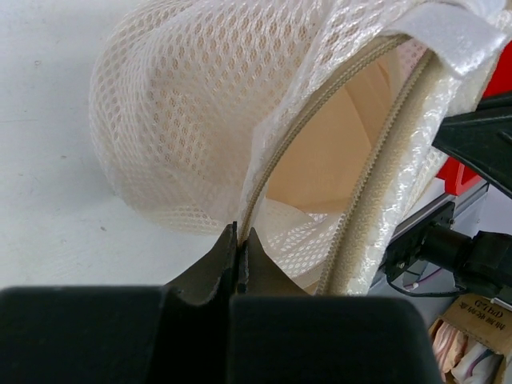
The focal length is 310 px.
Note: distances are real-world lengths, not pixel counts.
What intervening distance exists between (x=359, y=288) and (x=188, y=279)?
0.051 metres

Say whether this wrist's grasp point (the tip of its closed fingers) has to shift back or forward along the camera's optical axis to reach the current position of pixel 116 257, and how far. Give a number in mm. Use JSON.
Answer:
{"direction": "forward", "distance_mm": 60}

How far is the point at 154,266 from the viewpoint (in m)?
0.229

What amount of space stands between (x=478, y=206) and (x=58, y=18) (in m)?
0.800

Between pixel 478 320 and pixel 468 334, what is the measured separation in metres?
0.049

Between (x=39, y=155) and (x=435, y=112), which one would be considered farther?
(x=39, y=155)

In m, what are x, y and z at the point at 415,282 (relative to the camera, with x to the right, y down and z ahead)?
(0.293, 0.162, 0.567)

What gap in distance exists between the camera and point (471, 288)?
0.439 metres

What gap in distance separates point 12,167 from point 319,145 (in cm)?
18.2

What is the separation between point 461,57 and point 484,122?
98mm

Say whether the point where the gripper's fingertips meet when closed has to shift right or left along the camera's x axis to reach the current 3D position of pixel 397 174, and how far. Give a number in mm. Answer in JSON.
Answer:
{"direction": "right", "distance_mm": 48}

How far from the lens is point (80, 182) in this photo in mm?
180

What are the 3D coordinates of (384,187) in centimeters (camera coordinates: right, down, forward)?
(3.8, -0.2, 9.2)

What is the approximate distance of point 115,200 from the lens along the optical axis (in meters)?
0.196

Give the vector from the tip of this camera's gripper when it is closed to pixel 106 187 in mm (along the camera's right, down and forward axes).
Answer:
(-85, -22, 41)

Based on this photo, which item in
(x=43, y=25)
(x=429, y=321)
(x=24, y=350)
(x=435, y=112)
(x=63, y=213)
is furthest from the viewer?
(x=429, y=321)

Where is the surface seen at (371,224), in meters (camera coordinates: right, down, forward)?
(0.035, 0.009, 0.093)

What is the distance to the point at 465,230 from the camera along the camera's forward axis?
2.227 ft

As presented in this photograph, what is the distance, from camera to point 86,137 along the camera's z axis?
175mm

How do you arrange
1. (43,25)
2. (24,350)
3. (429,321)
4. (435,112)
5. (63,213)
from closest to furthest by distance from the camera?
(24,350), (435,112), (43,25), (63,213), (429,321)

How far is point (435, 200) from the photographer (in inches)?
20.75

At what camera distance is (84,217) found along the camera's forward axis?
0.188 metres

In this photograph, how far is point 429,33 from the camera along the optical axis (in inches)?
3.32

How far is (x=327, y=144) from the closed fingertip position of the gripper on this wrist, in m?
0.105

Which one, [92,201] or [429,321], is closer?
[92,201]

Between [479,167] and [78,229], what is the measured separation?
0.240 metres
